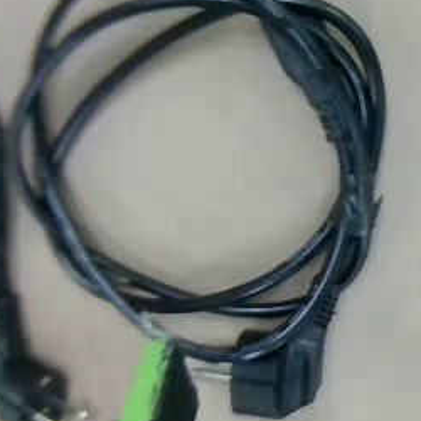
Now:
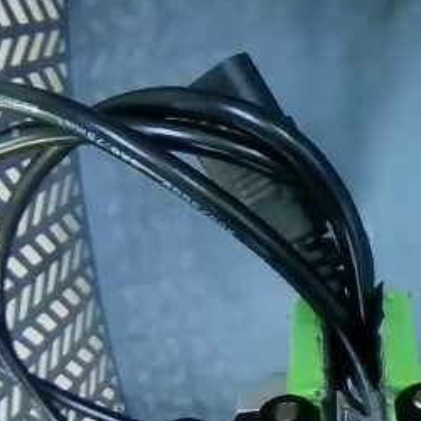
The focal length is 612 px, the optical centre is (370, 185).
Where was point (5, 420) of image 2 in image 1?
out of view
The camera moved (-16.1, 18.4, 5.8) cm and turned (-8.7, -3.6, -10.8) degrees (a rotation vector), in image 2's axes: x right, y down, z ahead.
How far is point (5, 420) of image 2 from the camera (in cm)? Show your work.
Match in image 1: out of view, so can't triangulate
Depth by eye ≈ 21.2 cm
